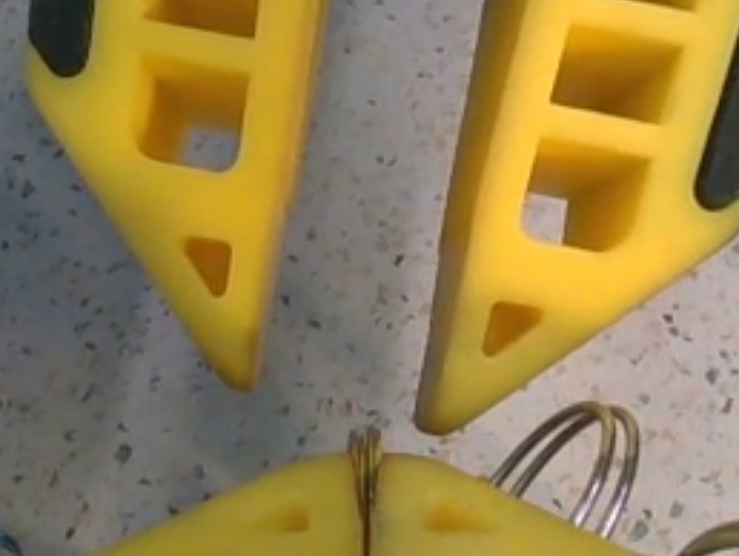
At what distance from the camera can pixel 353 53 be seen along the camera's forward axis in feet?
0.866

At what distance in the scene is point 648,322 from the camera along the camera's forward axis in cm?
22.1

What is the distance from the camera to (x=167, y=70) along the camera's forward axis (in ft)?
0.337

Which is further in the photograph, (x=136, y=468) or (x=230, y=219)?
(x=136, y=468)

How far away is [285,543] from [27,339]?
0.567 ft

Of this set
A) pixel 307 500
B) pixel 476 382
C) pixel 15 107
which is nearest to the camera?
pixel 307 500

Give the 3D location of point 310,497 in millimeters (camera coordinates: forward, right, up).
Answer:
(86, -4, -16)

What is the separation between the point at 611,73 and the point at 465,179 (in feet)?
0.058

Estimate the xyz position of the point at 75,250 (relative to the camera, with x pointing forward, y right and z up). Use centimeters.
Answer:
(24.7, -6.5, 0.6)

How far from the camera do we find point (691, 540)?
20.1cm

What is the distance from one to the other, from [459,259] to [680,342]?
0.122m

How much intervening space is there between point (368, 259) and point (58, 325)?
2.64 inches

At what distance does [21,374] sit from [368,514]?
167mm

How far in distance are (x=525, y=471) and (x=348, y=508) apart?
0.428 ft

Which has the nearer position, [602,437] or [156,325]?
[602,437]

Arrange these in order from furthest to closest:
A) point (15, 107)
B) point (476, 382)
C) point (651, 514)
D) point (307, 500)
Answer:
1. point (15, 107)
2. point (651, 514)
3. point (476, 382)
4. point (307, 500)

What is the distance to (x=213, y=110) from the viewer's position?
11.0 centimetres

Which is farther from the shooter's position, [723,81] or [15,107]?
[15,107]

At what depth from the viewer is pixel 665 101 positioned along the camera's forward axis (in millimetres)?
102

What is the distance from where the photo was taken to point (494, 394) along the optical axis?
11.0cm

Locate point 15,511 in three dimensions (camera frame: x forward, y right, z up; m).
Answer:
(0.220, -0.068, -0.044)

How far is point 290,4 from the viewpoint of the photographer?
0.099 m

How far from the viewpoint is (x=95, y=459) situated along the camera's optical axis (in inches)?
8.79
